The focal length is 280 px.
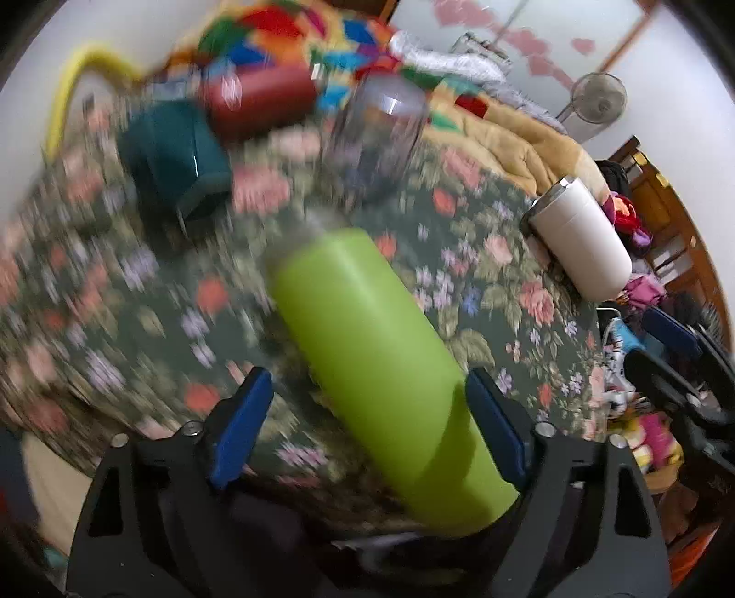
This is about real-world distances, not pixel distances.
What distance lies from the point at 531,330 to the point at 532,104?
2.486ft

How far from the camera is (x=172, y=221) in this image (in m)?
0.160

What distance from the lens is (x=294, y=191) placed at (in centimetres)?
20.0

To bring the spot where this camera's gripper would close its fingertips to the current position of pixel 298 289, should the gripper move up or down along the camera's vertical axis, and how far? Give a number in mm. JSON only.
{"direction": "up", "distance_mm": 38}

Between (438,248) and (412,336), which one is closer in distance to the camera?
(412,336)

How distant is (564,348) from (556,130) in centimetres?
70.2

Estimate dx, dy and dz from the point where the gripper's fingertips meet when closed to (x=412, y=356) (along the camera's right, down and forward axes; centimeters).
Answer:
(1.9, -1.0, -1.6)

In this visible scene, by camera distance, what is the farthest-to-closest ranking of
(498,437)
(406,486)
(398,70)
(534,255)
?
1. (398,70)
2. (534,255)
3. (406,486)
4. (498,437)

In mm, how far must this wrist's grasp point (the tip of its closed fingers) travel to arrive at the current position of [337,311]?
34

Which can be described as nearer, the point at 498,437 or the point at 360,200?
the point at 498,437

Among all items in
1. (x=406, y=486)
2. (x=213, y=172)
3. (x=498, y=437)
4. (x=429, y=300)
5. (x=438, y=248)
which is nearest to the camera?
(x=498, y=437)

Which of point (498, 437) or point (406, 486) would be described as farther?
point (406, 486)

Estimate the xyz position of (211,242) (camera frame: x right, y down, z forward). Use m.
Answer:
(-0.104, -0.036, 0.165)

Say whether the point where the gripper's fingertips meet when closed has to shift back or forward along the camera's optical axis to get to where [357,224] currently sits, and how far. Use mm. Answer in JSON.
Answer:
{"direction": "forward", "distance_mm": 74}

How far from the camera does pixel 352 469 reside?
141mm

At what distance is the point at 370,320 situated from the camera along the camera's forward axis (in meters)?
0.116

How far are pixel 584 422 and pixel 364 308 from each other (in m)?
0.277

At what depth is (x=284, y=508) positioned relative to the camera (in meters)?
0.124

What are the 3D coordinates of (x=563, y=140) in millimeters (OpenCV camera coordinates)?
(483, -386, 495)

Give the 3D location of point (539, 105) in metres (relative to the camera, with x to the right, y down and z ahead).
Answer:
(1.253, -1.391, 1.420)

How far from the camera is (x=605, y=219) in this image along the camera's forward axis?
0.715 ft

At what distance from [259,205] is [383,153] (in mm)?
96

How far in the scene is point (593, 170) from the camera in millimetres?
498

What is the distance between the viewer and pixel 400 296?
0.127 m

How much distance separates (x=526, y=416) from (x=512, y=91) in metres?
0.888

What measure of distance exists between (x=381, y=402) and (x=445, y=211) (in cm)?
18.8

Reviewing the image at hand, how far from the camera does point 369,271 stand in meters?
0.125
